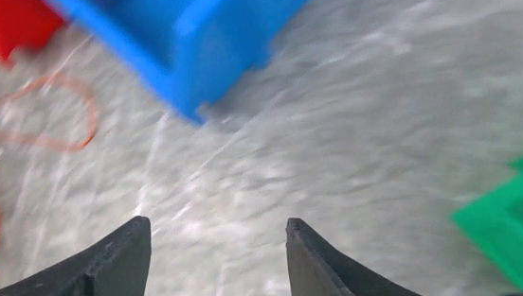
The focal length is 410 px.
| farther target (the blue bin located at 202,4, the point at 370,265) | the point at 370,265 |
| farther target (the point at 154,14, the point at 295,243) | the point at 154,14 |
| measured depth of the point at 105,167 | 31.4 cm |
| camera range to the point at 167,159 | 30.7 cm |
